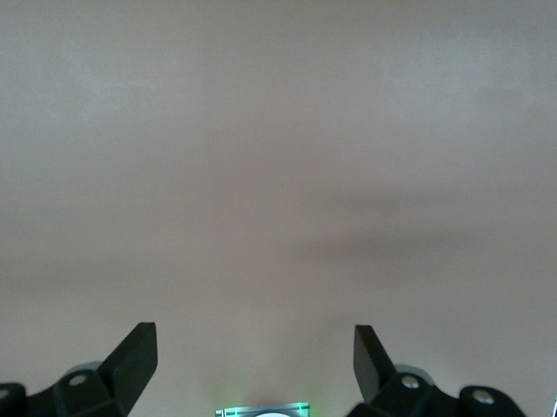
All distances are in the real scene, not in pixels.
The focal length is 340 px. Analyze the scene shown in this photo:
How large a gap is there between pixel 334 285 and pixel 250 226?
0.643 ft

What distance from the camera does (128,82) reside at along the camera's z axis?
0.521m

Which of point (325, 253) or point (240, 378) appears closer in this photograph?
point (325, 253)

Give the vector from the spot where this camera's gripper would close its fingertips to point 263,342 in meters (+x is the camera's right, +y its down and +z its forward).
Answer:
(-0.023, 0.198, 0.487)

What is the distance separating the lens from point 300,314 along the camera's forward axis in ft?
2.108

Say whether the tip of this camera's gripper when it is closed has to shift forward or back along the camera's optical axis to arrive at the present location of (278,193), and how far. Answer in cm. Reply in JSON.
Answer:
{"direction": "forward", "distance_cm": 42.1}

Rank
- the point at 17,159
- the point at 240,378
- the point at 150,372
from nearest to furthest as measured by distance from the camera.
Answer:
the point at 150,372 → the point at 17,159 → the point at 240,378

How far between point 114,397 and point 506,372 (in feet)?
2.791

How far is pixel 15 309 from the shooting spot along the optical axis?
594 mm

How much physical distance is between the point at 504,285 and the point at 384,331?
0.255m

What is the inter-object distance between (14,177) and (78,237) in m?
0.136

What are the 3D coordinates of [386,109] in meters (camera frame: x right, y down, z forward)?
(0.178, -0.170, 0.564)

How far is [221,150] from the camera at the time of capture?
1.835 ft

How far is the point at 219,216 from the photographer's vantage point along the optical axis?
23.04 inches

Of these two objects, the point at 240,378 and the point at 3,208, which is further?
the point at 240,378

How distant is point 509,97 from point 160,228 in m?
0.643

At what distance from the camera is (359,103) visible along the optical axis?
0.559m

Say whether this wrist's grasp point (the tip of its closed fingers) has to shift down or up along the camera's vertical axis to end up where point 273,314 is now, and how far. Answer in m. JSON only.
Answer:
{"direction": "down", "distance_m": 0.140}

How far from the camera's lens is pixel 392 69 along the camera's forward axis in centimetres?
55.0

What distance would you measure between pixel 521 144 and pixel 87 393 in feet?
2.356

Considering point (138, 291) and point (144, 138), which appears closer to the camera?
point (144, 138)

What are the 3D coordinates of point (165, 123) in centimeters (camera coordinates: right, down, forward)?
(-18.5, -13.9, 54.2)

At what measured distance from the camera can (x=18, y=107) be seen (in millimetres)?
516

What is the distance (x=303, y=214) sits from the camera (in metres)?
0.598

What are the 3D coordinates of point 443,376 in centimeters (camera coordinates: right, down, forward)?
(34.1, 35.0, 69.9)

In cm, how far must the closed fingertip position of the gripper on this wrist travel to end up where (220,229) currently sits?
43.8

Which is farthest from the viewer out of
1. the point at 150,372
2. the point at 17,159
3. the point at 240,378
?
the point at 240,378
